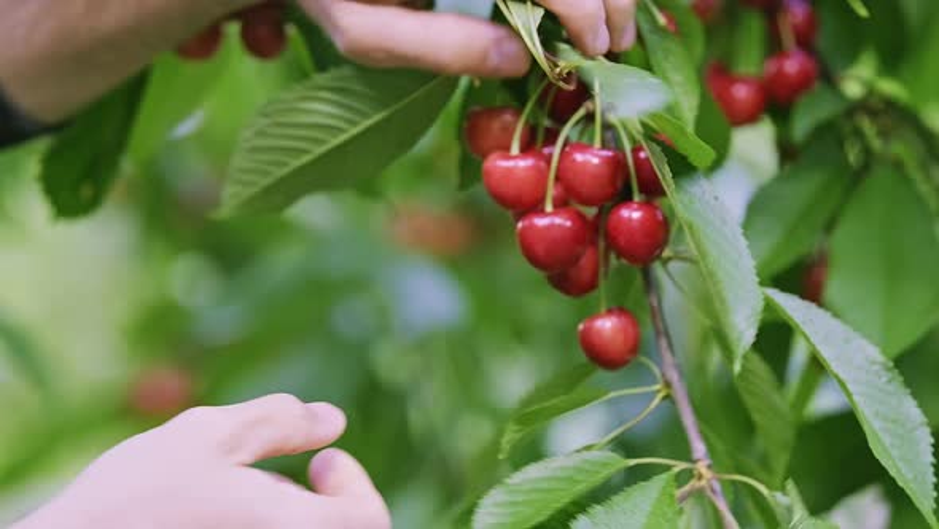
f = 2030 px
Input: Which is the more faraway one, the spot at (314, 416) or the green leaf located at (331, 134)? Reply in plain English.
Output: Depth comparison of the spot at (314, 416) and the green leaf located at (331, 134): the farther is the green leaf located at (331, 134).
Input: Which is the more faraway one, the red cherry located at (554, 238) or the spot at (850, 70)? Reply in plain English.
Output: Depth comparison of the red cherry located at (554, 238) and the spot at (850, 70): the farther is the spot at (850, 70).
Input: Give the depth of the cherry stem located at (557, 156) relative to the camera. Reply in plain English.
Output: The distance between the lens and the cherry stem located at (557, 156) is 0.614m.
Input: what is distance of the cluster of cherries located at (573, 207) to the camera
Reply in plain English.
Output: The camera is separated from the cluster of cherries located at (573, 207) by 0.623m.
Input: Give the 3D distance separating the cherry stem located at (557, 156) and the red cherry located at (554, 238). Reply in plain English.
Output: The estimated distance from the red cherry located at (554, 238) to the cherry stem located at (557, 156) is 0.026m.
